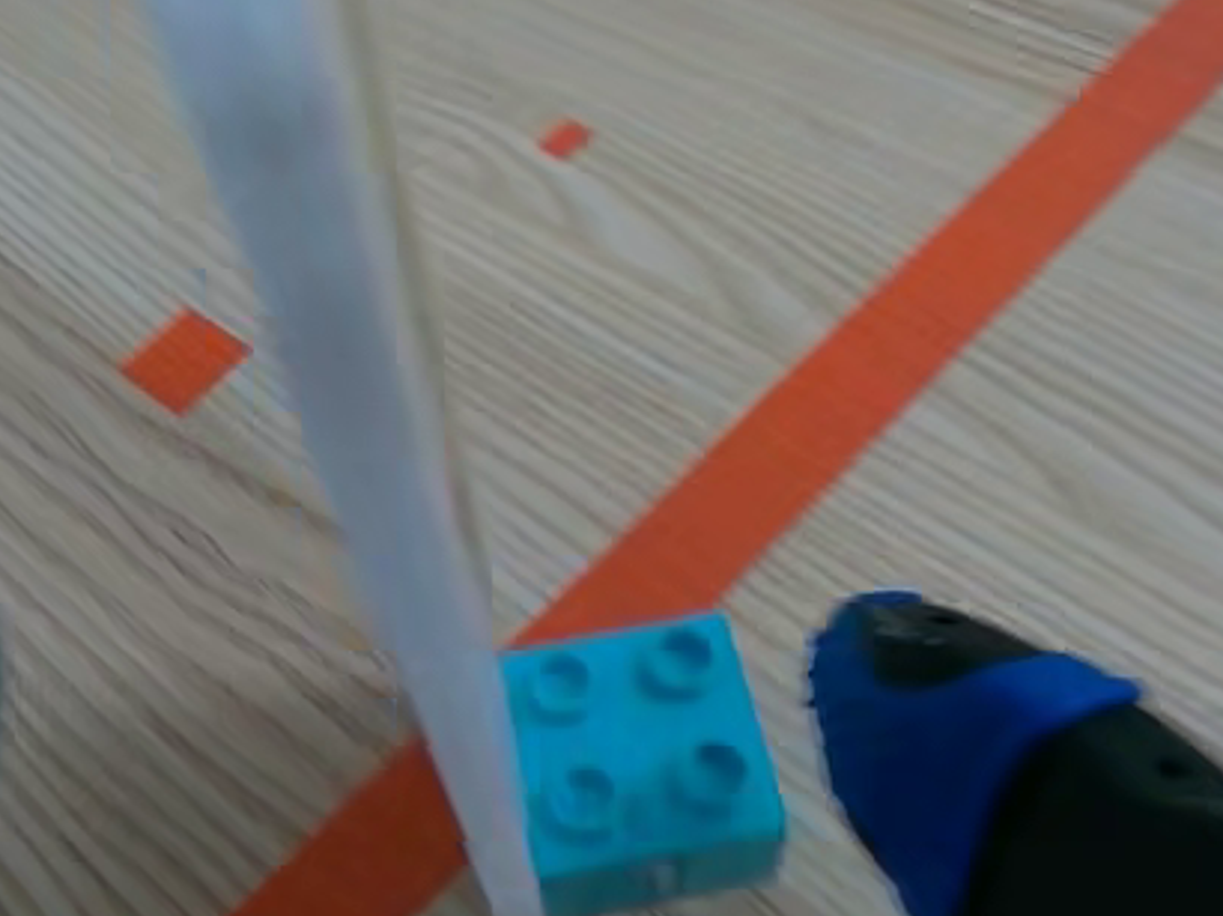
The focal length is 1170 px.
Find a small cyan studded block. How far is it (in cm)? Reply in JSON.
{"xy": [642, 753], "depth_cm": 14.1}
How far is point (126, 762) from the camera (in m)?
0.18
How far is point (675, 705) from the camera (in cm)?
14.4
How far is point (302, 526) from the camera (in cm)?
19.8
